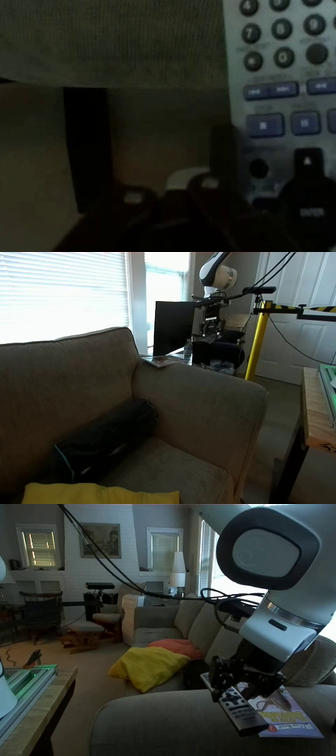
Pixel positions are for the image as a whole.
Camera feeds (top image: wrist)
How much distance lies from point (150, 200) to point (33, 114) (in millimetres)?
1063

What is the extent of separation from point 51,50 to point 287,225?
264 mm

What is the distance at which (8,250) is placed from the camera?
119.5cm

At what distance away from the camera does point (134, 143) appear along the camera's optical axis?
107.6cm

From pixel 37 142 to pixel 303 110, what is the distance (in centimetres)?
104.3

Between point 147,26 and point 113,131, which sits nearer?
point 147,26

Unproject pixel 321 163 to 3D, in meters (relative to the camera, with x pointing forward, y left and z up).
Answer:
(0.152, -0.048, -0.012)

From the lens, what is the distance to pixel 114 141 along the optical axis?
1.090 meters

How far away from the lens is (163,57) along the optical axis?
35.1 centimetres

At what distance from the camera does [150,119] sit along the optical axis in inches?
41.68

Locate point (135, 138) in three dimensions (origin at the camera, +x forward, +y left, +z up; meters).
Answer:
(1.074, 0.066, -0.027)

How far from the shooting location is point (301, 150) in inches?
6.09

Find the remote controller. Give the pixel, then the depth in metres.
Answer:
(300, 13), 0.155 metres

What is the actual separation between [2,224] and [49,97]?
31.6 cm

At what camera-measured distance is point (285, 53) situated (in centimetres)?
15.8

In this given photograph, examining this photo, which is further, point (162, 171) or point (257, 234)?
point (162, 171)

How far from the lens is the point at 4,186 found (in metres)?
1.183

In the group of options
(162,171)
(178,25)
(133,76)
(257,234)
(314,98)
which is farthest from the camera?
(162,171)
